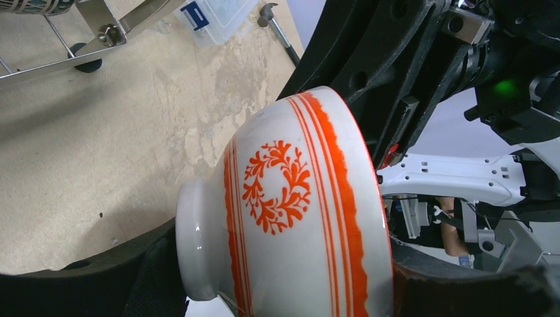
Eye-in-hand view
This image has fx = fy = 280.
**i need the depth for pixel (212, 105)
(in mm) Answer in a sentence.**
The camera is separated from pixel (212, 105) by 367 mm.

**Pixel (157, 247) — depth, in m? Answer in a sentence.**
Pixel (157, 247) sits 0.091 m from the camera.

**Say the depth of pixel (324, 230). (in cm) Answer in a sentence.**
From where the picture was taken, pixel (324, 230) is about 7.2 cm away.

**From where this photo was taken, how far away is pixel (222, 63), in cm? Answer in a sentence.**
The distance between the lens and pixel (222, 63) is 39.1 cm.

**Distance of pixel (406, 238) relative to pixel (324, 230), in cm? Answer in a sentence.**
Between pixel (324, 230) and pixel (406, 238), the distance is 144.3 cm.

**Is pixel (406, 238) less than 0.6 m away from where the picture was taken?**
No.

